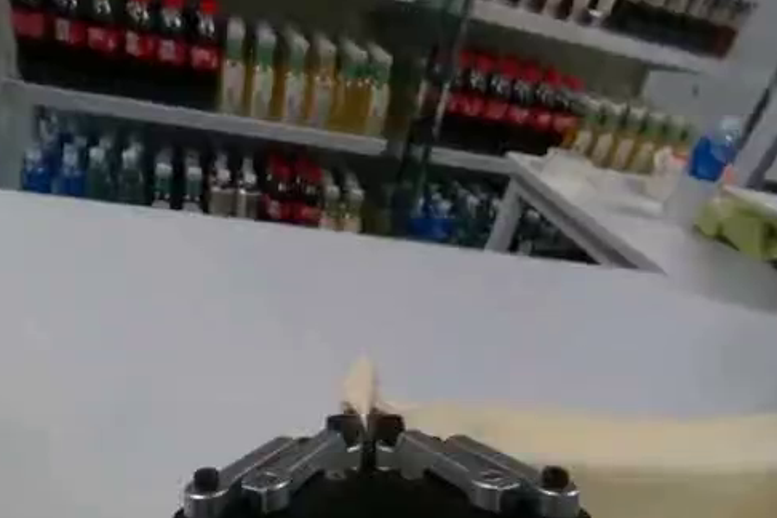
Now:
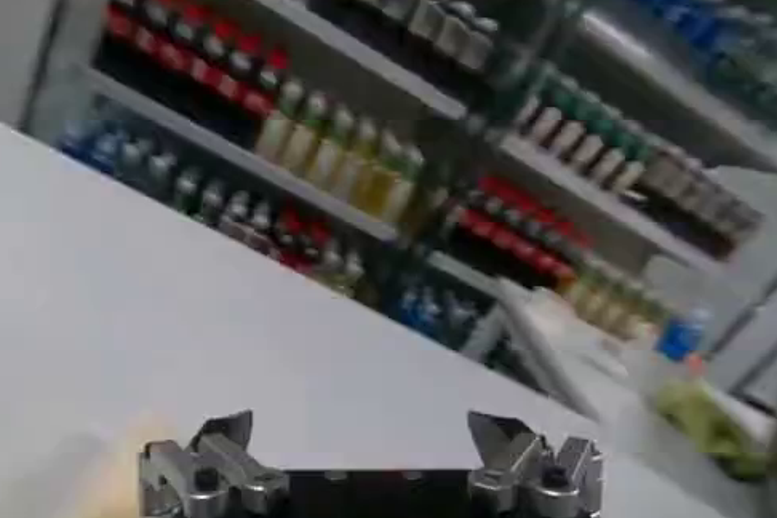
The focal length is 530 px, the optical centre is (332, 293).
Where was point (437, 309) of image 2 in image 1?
[448, 204]
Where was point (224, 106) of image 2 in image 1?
[172, 73]
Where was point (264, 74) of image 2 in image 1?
[201, 24]
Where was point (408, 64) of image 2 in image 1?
out of view
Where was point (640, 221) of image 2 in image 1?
[628, 43]
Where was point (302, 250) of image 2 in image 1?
[302, 192]
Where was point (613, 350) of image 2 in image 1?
[639, 188]
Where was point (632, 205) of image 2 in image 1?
[616, 30]
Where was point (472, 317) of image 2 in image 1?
[484, 199]
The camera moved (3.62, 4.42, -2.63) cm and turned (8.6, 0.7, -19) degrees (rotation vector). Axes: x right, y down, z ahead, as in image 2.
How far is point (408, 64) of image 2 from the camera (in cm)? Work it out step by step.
Match in image 1: out of view, so can't triangulate
Depth: about 134.2 cm
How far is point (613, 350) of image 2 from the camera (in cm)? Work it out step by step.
Match in image 1: (639, 188)
Lens distortion: small
With the camera's turn undone = (639, 188) rotated by (-8.6, -0.7, 19) degrees = (634, 371)
Parallax in x = 634 - 613 = 21 px
Pixels from centre = 634 - 332 = 302 px
Depth = (focal length * move right - pixels from centre * move ahead) / parallax = (530 * 3.62 - 302 * (-2.63)) / 21 = (1918.6 - (-794.26)) / 21 = 2712.86 / 21 = 129.2 cm
